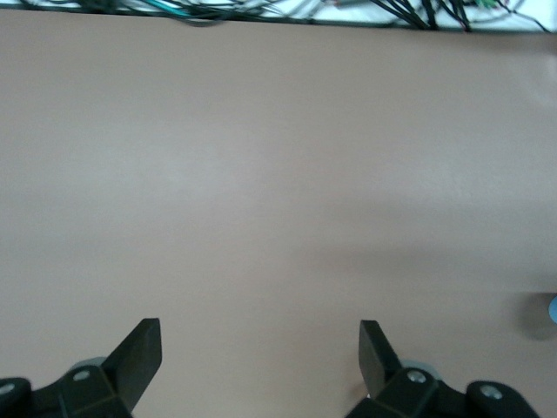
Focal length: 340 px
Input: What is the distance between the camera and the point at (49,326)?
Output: I'd say 60.3 cm.
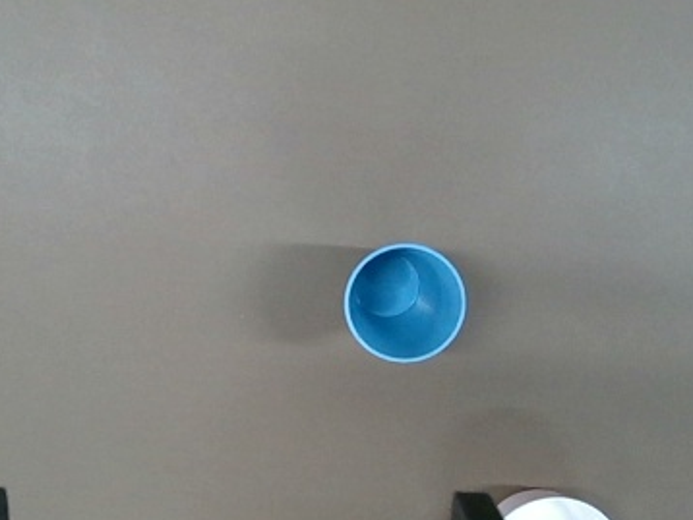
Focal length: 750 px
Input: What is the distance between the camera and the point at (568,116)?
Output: I'd say 63.4 cm.
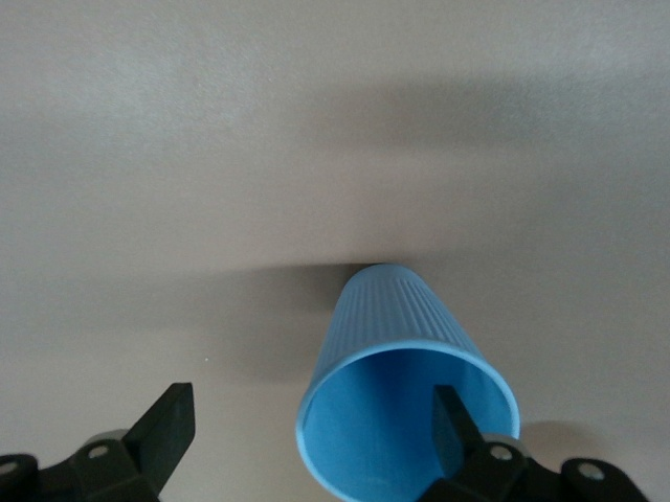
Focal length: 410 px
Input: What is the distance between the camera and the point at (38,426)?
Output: I'd say 28.3 cm.
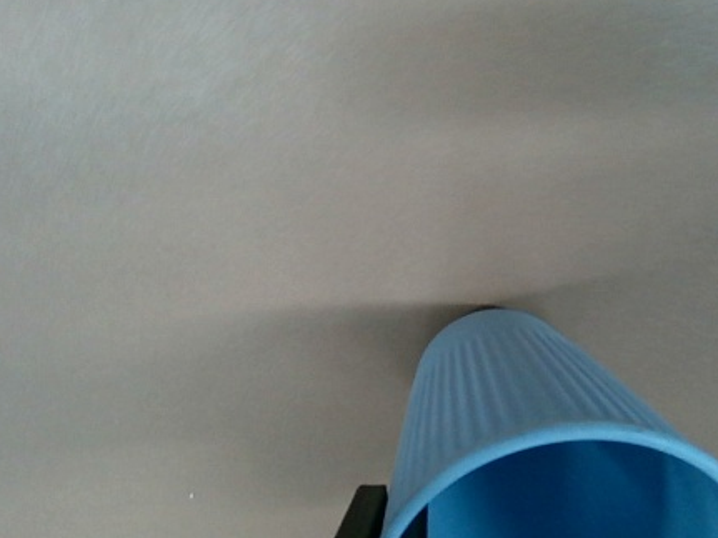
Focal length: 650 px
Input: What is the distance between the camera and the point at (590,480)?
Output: I'd say 19.4 cm.
